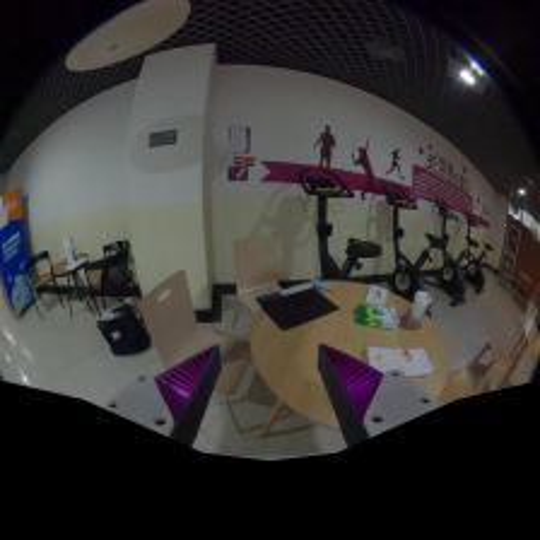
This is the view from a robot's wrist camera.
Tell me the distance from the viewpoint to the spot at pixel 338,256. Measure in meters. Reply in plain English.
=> From the viewpoint of this photo, the spot at pixel 338,256 is 2.614 meters away.
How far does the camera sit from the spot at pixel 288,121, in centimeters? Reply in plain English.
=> In camera coordinates, the spot at pixel 288,121 has a depth of 178.6 centimeters.
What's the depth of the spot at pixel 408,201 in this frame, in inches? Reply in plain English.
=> Relative to the camera, the spot at pixel 408,201 sits at a depth of 86.3 inches.
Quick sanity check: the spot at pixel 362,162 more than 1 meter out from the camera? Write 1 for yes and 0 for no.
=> 1
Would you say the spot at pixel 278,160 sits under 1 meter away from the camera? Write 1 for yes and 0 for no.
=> 0
